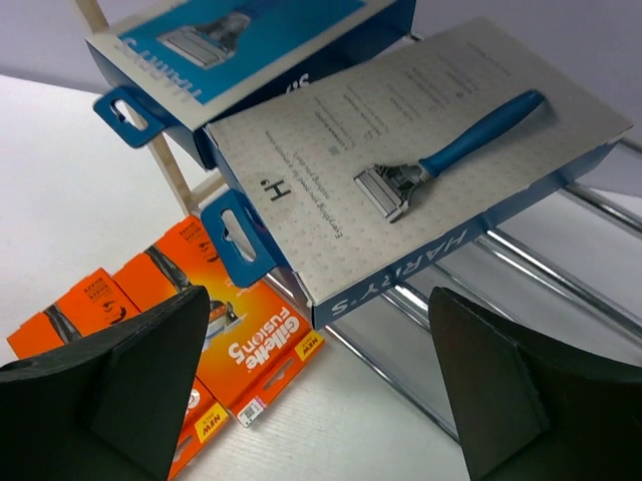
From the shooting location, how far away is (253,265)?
182mm

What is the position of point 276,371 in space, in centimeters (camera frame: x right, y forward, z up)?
(-3.7, 34.1, -11.4)

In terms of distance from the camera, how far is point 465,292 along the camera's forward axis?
0.396 m

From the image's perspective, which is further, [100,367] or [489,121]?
[489,121]

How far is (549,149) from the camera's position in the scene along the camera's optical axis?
0.643 feet

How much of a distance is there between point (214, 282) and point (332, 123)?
0.748 ft

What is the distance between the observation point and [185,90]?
8.56 inches

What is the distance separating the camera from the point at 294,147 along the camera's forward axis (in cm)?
19.5

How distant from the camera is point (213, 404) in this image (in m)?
0.329

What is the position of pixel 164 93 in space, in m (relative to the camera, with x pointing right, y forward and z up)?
(-0.085, 0.216, 0.080)

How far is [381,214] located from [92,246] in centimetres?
37.2

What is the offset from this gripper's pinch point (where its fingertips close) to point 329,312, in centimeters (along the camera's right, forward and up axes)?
(0.7, 1.9, -1.2)

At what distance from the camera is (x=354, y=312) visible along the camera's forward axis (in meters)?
0.387

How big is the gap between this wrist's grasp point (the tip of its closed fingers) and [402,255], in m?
0.043

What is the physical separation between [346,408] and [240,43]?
29.6cm

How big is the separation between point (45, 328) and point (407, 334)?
33.4 centimetres

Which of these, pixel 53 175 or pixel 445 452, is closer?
pixel 445 452

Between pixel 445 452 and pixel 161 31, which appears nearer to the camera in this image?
pixel 161 31

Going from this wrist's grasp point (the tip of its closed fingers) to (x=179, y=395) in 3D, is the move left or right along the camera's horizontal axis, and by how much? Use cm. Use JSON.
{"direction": "left", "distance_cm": 4.0}

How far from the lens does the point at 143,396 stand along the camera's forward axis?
0.096m

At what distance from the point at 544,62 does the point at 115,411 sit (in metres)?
0.274

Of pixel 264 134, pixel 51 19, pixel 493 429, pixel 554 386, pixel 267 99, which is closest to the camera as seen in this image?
pixel 554 386

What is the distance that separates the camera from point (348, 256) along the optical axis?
164 millimetres

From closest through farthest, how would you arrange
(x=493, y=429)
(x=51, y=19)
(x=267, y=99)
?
1. (x=493, y=429)
2. (x=267, y=99)
3. (x=51, y=19)

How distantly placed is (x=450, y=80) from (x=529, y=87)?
44mm

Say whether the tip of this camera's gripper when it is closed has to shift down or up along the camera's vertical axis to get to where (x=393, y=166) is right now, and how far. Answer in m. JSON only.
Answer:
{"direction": "up", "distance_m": 0.054}

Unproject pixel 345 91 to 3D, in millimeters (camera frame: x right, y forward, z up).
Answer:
(14, 216, 81)
